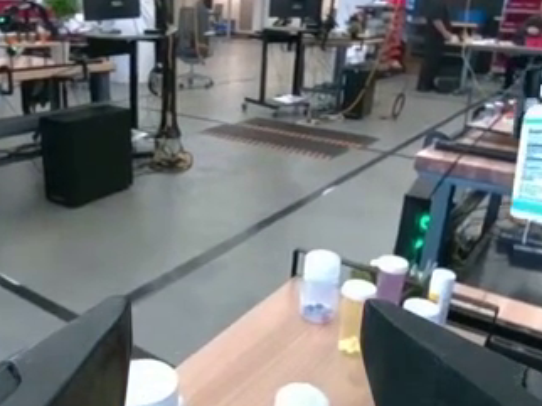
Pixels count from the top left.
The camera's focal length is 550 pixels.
If you push the white cap at (356,285) toward the centre of the photo, on which side of it are you, right or left? Right.
If the gripper is at the image centre, which way, left or right, must it move in the image to get away from the white cap at (356,285)? Left.
